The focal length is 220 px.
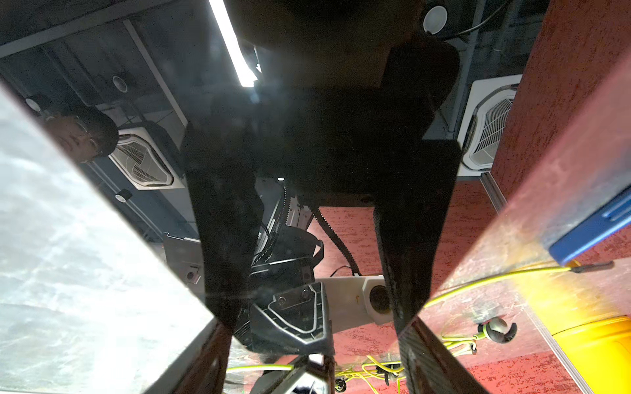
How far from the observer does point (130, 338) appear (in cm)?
10.6

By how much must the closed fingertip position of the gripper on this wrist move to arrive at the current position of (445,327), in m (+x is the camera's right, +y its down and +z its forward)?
(0.117, 0.060, 0.100)

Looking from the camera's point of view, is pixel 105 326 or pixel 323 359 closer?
pixel 105 326

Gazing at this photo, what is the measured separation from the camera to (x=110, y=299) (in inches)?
3.10

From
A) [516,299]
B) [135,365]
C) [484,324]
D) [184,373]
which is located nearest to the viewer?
[184,373]

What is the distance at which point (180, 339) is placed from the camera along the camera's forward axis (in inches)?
4.62

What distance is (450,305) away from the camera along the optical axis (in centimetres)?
14.9

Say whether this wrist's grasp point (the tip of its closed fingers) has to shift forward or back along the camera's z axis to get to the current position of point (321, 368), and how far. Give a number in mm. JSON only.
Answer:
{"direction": "forward", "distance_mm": 26}

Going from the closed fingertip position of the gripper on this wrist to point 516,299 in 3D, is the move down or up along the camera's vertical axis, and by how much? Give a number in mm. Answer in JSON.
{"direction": "down", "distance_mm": 21}

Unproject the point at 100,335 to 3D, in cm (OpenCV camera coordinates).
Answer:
(-9.6, 5.9, 9.9)

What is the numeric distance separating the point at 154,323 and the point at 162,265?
51 millimetres

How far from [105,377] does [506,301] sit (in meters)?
0.282

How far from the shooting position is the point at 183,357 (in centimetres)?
6.9

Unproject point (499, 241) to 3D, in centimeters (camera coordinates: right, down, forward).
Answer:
(7.7, 1.8, 9.2)

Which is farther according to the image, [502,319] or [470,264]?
[502,319]

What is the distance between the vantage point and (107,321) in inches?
3.57

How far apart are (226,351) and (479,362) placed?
0.680m

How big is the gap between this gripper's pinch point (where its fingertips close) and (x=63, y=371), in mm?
152

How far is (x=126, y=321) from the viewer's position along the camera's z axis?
93 mm

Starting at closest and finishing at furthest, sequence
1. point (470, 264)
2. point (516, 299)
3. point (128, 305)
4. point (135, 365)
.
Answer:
point (128, 305) < point (470, 264) < point (135, 365) < point (516, 299)

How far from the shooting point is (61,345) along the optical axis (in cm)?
10.0

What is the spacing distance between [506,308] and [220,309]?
21.7 cm

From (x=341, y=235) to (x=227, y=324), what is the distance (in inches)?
2.49

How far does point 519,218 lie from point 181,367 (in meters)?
0.123

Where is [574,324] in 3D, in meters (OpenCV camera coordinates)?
(0.346, 0.160, 0.291)

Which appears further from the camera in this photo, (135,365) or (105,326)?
(135,365)

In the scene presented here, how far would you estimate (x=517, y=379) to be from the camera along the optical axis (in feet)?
1.887
